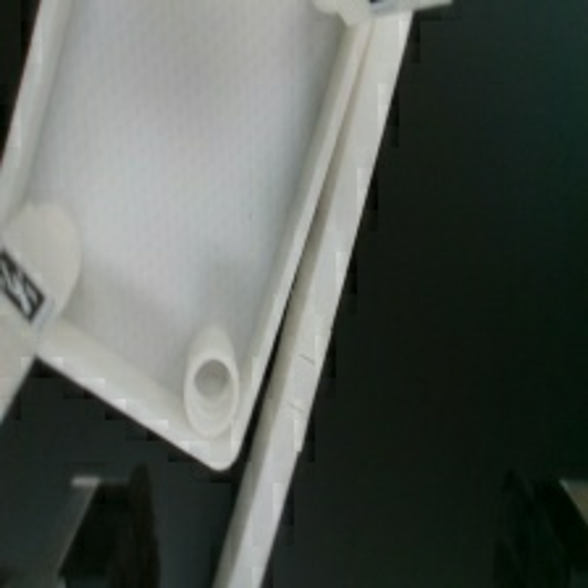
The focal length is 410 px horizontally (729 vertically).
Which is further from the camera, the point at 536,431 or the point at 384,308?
the point at 536,431

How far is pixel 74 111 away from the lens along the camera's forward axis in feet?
0.77

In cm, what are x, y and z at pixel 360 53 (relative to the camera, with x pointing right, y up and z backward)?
(3.7, 7.9, -24.6)

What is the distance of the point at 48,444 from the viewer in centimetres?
26.4

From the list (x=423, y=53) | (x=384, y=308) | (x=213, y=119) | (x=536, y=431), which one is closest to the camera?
(x=213, y=119)

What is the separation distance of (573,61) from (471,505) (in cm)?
21.4

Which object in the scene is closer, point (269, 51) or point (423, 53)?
point (269, 51)

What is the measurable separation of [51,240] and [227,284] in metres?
0.10

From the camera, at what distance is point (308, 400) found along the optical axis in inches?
10.62

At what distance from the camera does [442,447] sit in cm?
34.1

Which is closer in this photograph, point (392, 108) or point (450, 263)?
point (392, 108)

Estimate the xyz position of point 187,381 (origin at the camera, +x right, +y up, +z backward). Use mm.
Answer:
(-68, -32, -256)

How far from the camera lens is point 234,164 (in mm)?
261

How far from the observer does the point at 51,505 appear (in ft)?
0.89

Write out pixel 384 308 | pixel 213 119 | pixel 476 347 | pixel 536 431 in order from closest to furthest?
pixel 213 119 → pixel 384 308 → pixel 476 347 → pixel 536 431

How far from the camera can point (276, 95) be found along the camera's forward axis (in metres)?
0.26

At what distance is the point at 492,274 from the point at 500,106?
7.2 cm

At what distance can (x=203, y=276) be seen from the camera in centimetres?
26.8

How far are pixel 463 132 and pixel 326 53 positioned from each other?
0.11 meters

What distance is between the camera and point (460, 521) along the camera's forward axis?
358 mm

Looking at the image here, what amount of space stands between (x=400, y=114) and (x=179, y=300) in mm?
165

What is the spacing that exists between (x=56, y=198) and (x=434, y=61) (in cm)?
24.5

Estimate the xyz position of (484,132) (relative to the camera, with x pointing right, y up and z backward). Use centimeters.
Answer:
(13.6, 6.5, -30.5)
